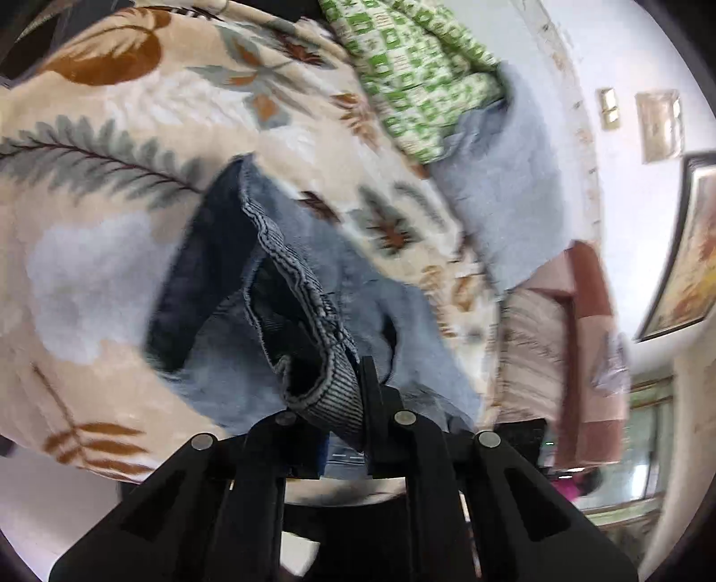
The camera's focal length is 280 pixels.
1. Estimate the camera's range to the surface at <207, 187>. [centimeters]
17.9 cm.
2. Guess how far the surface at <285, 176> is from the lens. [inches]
9.7 in.
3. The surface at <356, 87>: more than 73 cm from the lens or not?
No.
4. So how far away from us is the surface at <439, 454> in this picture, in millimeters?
60 mm.
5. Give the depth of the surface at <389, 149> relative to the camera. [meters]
0.449 m.
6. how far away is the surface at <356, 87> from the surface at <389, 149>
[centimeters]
13.6 cm.
